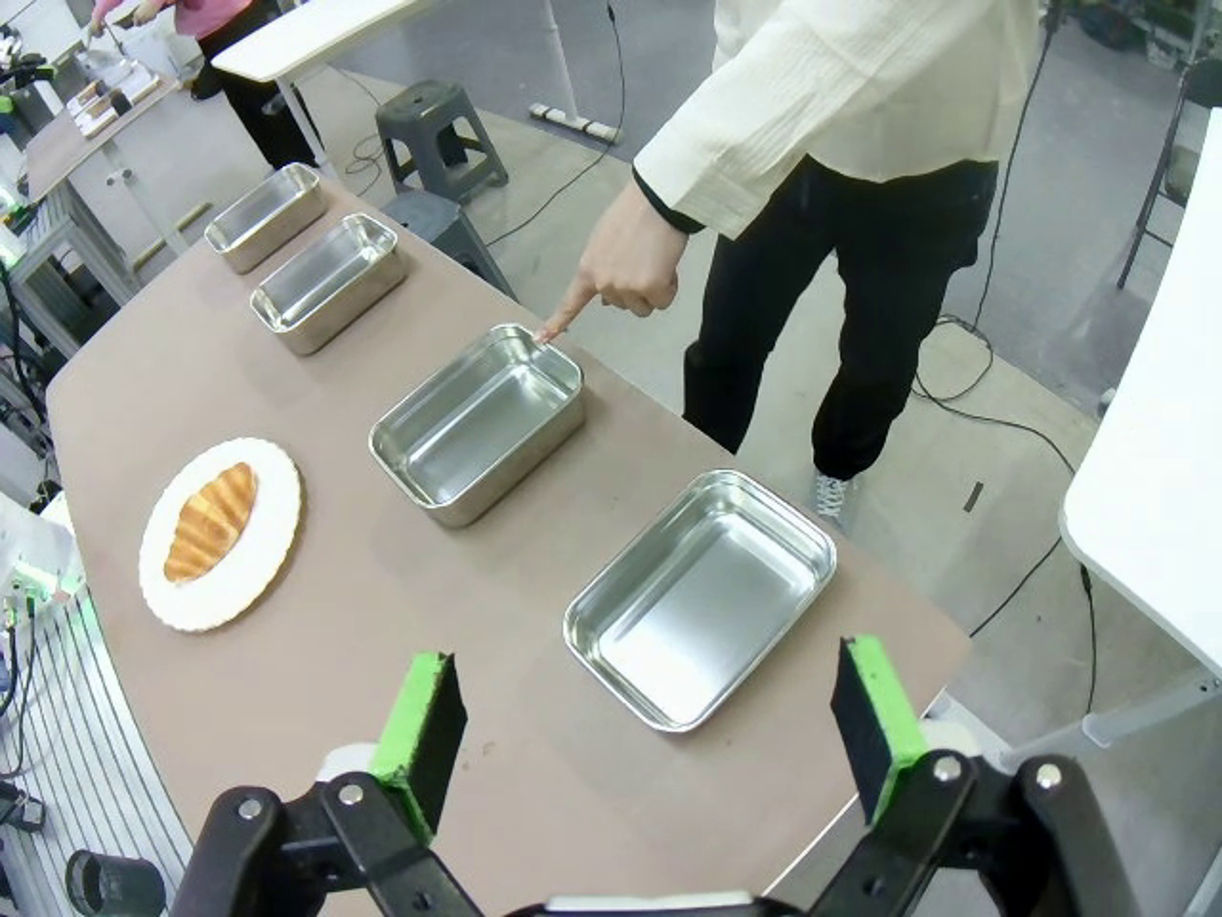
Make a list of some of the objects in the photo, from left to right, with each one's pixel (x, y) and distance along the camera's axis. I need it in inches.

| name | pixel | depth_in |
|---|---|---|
| croissant | [212, 520] | 24.1 |
| white plate | [220, 597] | 23.3 |
| rectangular metal tray | [289, 199] | 37.0 |
| white table | [306, 37] | 54.4 |
| rectangular metal tray | [337, 277] | 32.0 |
| gray plastic stool | [422, 115] | 75.7 |
| gray plastic stool | [440, 222] | 62.3 |
| rectangular metal tray | [476, 428] | 25.7 |
| rectangular metal tray | [695, 602] | 20.9 |
| white table | [1142, 511] | 19.4 |

